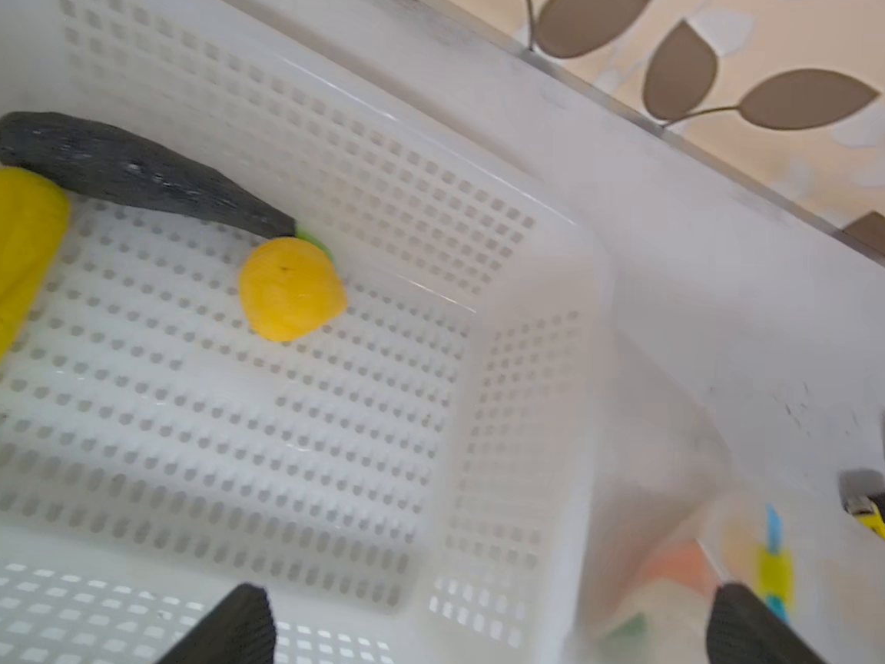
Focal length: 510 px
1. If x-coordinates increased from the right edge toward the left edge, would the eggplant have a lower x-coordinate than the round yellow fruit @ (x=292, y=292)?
no
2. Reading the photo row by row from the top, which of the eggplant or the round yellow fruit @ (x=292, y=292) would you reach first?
the eggplant
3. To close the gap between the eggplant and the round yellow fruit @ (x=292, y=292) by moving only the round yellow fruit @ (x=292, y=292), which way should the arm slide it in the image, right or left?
left
